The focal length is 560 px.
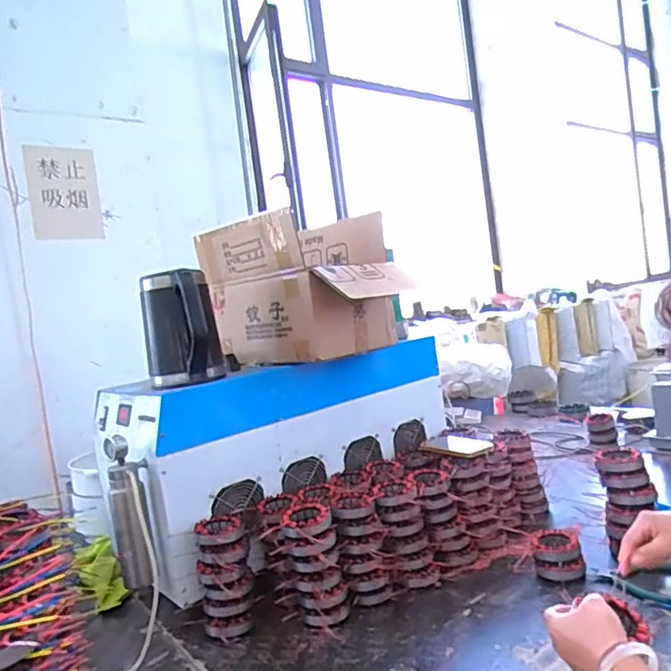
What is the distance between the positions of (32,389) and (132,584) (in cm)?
86.8

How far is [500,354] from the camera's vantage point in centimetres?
245.2

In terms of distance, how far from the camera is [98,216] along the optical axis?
1793 mm

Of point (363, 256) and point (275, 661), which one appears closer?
point (275, 661)

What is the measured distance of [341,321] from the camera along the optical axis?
3.736 feet

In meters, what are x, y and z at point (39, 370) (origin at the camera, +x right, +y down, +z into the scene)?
(-0.859, 0.102, 1.625)

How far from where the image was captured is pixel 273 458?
3.684 feet

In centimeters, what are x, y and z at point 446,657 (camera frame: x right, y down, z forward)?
(16.4, 47.4, 82.4)

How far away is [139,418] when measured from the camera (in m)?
1.051

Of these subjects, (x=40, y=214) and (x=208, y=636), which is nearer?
(x=208, y=636)

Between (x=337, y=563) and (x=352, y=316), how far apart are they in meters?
0.474

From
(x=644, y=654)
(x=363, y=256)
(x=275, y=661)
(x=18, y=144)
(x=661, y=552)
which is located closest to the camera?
(x=644, y=654)

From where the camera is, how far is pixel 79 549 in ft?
3.917

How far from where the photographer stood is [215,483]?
3.422 feet

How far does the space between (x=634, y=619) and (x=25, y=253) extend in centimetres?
170.1

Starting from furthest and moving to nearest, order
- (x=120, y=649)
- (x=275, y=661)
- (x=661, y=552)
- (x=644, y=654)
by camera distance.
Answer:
(x=120, y=649)
(x=275, y=661)
(x=661, y=552)
(x=644, y=654)

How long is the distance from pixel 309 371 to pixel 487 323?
1.733m

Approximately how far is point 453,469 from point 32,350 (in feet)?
4.041

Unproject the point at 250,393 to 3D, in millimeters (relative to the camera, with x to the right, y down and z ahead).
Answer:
(-165, 111, 1086)

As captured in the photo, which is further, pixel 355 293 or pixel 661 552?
pixel 355 293

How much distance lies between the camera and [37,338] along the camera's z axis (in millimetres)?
1626

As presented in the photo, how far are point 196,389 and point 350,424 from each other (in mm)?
387

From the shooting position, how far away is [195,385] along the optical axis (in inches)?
40.92
